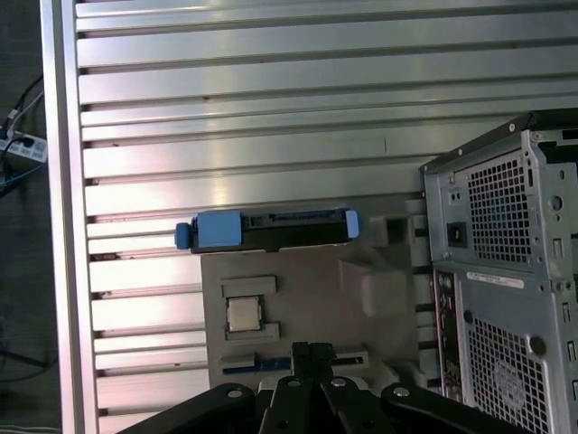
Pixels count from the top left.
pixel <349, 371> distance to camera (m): 0.363
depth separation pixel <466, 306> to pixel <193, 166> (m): 0.074
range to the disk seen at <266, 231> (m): 0.223
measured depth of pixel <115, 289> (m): 0.374
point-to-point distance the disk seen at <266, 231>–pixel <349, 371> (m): 0.216
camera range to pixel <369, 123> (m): 0.388
